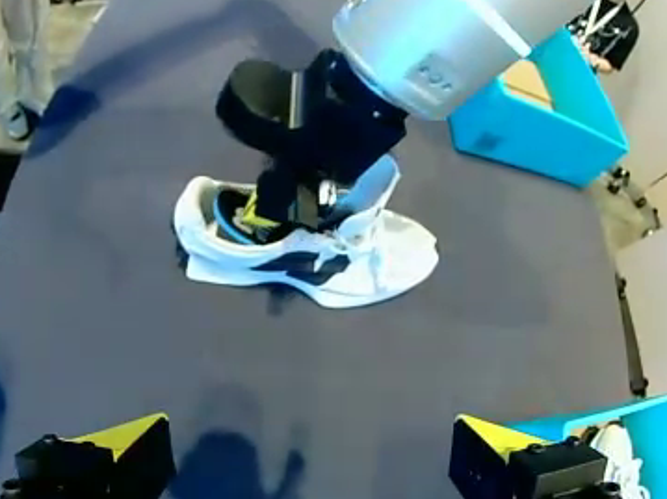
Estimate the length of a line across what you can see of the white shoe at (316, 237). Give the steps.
True size ≈ 26.2 cm
Edges: (184, 252), (422, 226)
Size in the image = √((422 - 184)² + (252 - 226)²) = 239 px
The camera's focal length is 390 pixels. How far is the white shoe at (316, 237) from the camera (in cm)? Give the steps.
Depth = focal length × true size / size in the image = 390 × 26.2 / 239 = 42.8 cm
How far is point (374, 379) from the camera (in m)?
0.426
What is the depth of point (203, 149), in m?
0.478
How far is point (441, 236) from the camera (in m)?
0.503
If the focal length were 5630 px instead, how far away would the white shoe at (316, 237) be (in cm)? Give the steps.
Depth = focal length × true size / size in the image = 5630 × 26.2 / 239 = 617.2 cm
